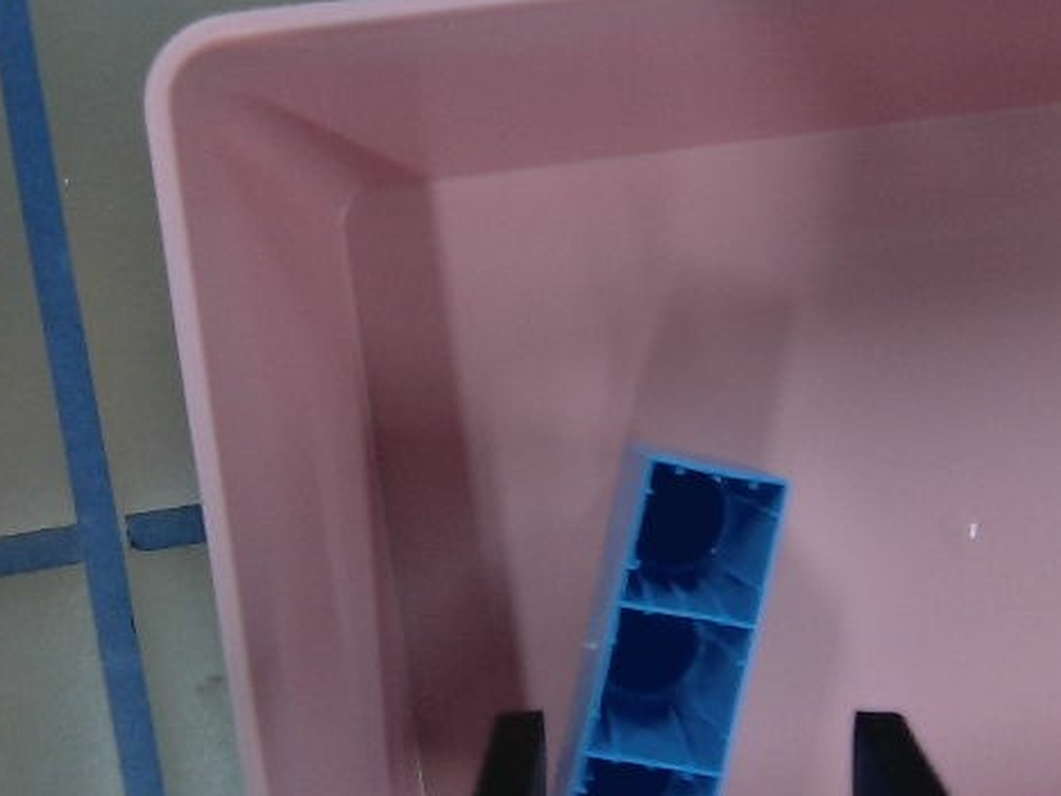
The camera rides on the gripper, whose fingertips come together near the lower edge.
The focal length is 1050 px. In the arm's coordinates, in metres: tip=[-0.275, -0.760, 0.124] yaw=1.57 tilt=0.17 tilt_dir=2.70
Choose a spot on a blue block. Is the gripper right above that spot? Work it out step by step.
Blue block: pixel (694, 524)
Where the gripper would land: (648, 625)
Error right in the picture ≈ 0.013 m
Error up in the picture ≈ 0.024 m
Picture right, in the arm's axes = (cos(yaw), sin(yaw)) = (cos(1.57), sin(1.57)) = (0.001, 1.000)
Picture up, in the arm's axes = (-sin(yaw), cos(yaw)) = (-1.000, 0.001)
Move = error right × picture right + error up × picture up = 0.013 × (0.001, 1.000) + 0.024 × (-1.000, 0.001) = (-0.024, 0.013) m
Target = tip + move = (-0.275, -0.760) + (-0.024, 0.013) = (-0.299, -0.747) m
Length of the move = √((-0.024)² + 0.013²) = 0.027 m
Lined up (within 0.02 m)? 0.027 ≥ 0.02, so no
